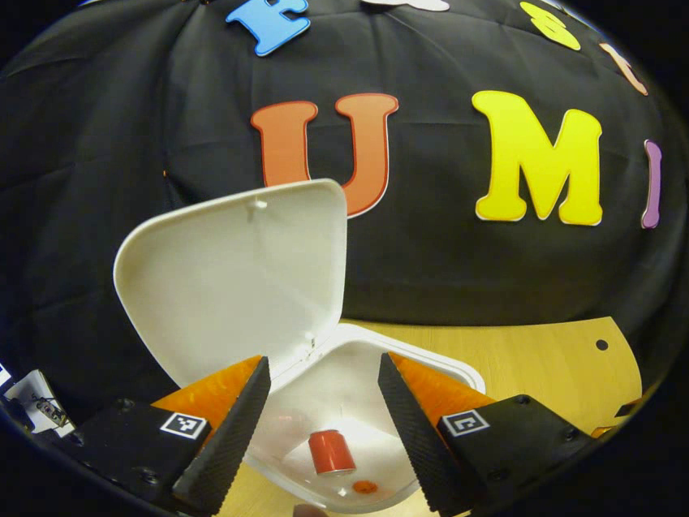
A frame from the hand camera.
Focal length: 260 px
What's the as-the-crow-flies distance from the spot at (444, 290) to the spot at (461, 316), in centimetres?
10 cm

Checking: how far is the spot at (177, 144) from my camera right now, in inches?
19 in

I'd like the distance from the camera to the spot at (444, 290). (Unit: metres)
0.52 m

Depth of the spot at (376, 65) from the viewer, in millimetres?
359 mm

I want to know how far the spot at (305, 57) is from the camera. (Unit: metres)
0.37 m

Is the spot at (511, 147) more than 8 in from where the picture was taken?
yes

